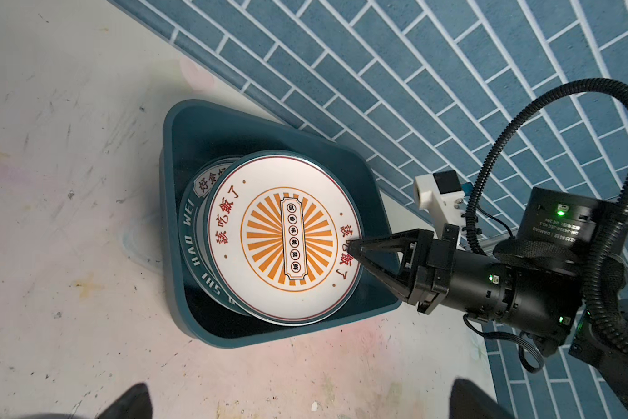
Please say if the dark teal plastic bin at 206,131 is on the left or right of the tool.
Left.
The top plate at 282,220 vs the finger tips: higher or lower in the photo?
Higher.
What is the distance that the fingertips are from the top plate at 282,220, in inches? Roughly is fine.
10 in.
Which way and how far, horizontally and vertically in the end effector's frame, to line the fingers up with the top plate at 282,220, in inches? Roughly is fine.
1 in to the left, 3 in down.
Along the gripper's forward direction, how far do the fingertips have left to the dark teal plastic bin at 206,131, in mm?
322 mm.
